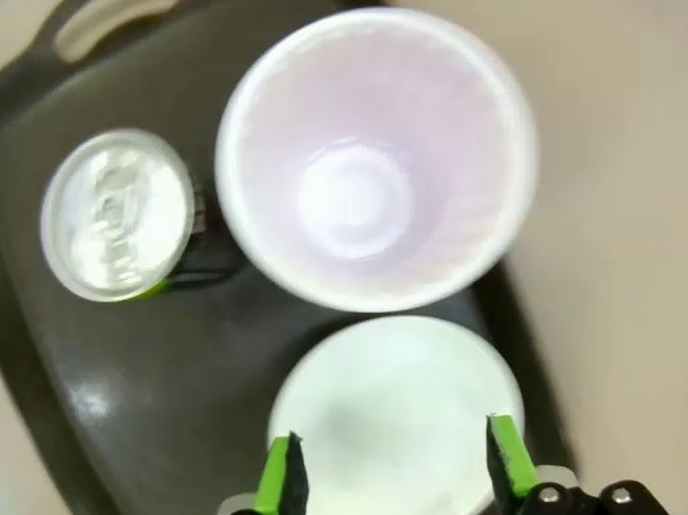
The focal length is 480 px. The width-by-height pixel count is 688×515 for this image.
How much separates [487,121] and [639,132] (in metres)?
0.178

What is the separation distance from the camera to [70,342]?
0.743 ft

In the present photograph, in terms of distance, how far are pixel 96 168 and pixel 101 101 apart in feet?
0.263

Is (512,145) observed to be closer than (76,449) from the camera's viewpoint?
Yes

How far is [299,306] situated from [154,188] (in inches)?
3.93

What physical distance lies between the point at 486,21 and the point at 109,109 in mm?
221

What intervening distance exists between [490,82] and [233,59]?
0.487 ft

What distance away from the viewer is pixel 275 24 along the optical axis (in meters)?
0.243

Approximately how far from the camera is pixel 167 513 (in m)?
0.229

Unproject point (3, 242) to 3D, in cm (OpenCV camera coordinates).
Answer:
(-19.2, -1.0, 22.1)

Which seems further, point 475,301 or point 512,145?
point 475,301

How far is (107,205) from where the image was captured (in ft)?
0.574

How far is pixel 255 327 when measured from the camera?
241mm

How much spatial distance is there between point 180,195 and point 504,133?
0.399 feet

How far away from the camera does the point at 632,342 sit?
0.255 metres

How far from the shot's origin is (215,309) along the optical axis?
239mm

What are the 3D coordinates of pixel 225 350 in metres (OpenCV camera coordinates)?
(-0.061, 0.048, 0.239)

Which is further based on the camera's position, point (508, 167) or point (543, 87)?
point (543, 87)

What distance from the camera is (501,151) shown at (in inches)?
6.20

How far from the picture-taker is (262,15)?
24.2 cm

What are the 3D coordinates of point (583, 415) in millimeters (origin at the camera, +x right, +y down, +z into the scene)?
(142, 94, 248)
